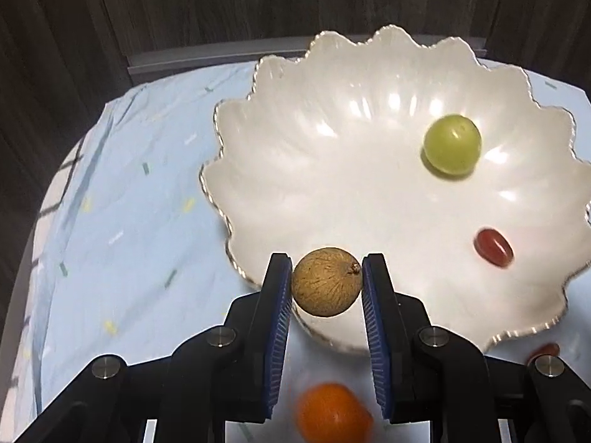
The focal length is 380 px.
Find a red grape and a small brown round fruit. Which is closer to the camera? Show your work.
Red grape: pixel (492, 247), depth ≈ 25.1 cm
Small brown round fruit: pixel (326, 290), depth ≈ 10.7 cm
Compare the depths: 10.7 < 25.1
Answer: small brown round fruit
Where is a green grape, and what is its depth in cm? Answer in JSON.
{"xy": [452, 143], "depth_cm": 28.4}
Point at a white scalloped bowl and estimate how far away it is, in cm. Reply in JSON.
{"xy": [331, 181], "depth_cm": 30.6}
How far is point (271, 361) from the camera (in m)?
0.07
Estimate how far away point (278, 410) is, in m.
0.20
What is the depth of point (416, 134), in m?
0.34
